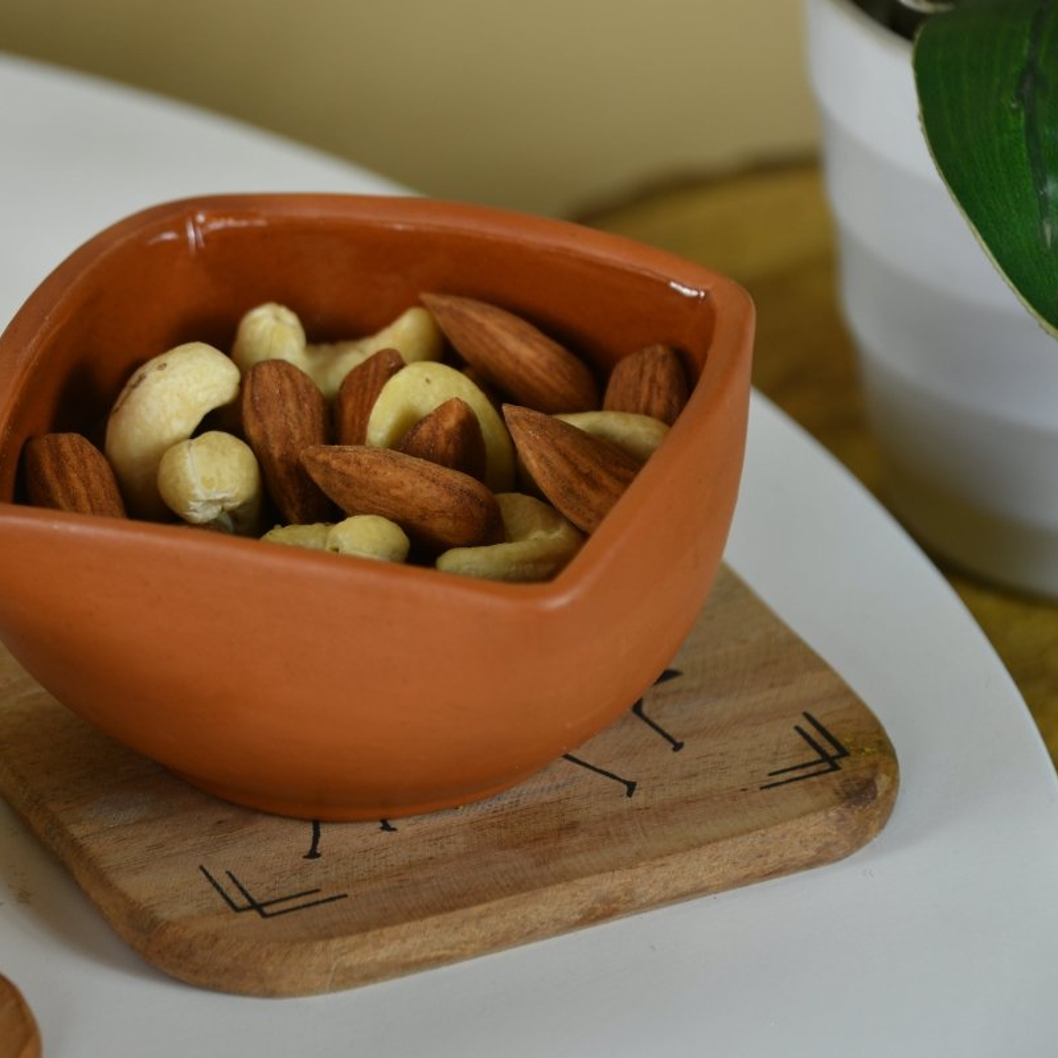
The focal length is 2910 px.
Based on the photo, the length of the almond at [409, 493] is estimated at 2.4 cm.
